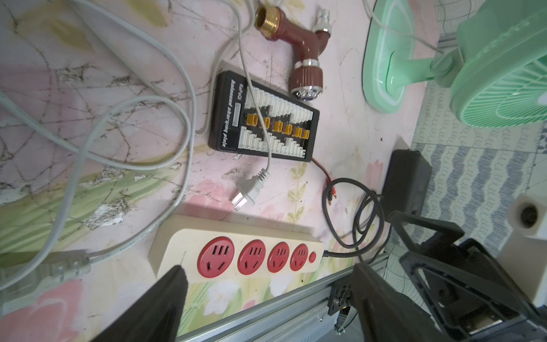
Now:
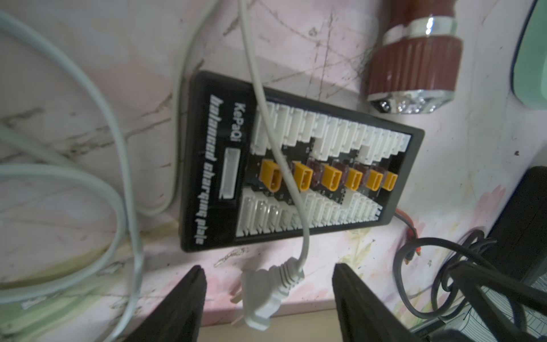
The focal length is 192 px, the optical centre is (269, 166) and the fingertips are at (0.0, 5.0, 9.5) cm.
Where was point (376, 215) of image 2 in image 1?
[303, 154]
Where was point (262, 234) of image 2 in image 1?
[249, 150]
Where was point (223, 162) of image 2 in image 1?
[234, 109]
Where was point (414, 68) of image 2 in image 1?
[305, 77]
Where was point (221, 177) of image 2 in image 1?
[233, 116]
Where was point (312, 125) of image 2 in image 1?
[268, 99]
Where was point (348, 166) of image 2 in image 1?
[286, 122]
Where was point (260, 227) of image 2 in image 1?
[248, 146]
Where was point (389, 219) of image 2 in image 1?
[310, 158]
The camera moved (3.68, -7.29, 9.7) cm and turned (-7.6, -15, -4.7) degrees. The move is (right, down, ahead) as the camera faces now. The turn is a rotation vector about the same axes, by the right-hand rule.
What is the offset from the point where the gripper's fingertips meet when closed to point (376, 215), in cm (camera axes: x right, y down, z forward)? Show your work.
Match in image 1: (303, 154)
Lens distortion: small
Corrected for the turn = (303, 154) rotated by (7.6, 15, 4.7) degrees = (362, 131)
Shift in y = 131 − 215 = -84 px
Pixels from centre = 131 − 166 = -35 px
Depth = (focal length × move down − pixels from centre × move ahead) ÷ shift = (192 × (-7.29) − (-35) × 9.7) ÷ (-84) = (-1399.68 − (-339.5)) ÷ (-84) = -1060.18 ÷ (-84) = 12.6 cm
Right of the camera ≈ 7.0 cm
Down from the camera ≈ 3.0 cm
From the fingertips = (right, down, depth) − fingertips = (7.0, 3.0, 12.6) − (0.0, 5.0, 9.5) = (7.0, -2.0, 3.1) cm
Between the fingers? no
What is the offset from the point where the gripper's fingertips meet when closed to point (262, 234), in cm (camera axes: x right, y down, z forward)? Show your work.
Match in image 1: (249, 150)
Lens distortion: small
Corrected for the turn = (249, 150) rotated by (7.6, 15, 4.7) degrees = (302, 124)
Shift in y = 124 − 234 = -110 px
Pixels from centre = 124 − 166 = -42 px
Depth = (focal length × move down − pixels from centre × move ahead) ÷ shift = (192 × (-7.29) − (-42) × 9.7) ÷ (-110) = (-1399.68 − (-407.4)) ÷ (-110) = -992.28 ÷ (-110) = 9.0 cm
Right of the camera ≈ -0.3 cm
Down from the camera ≈ 3.0 cm
From the fingertips = (right, down, depth) − fingertips = (-0.3, 3.0, 9.0) − (0.0, 5.0, 9.5) = (-0.3, -2.0, -0.5) cm
Between the fingers? no
